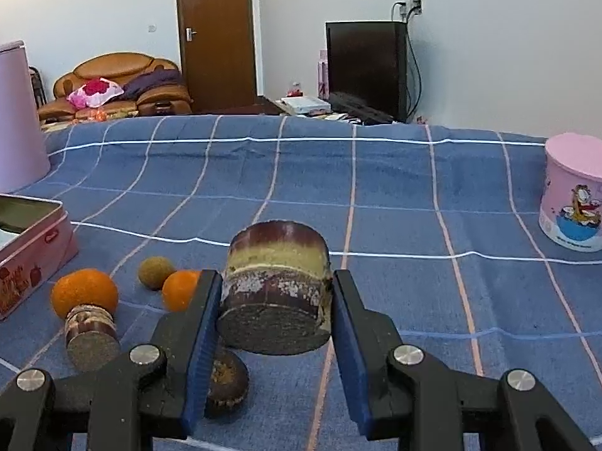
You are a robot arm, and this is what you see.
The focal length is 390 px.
the banded brown cylinder seen at (275,283)_width	3.0 centimetres
measured depth of the banded brown cylinder seen at (275,283)	9.8 centimetres
measured depth of the pink cartoon mug seen at (585,197)	24.9 centimetres
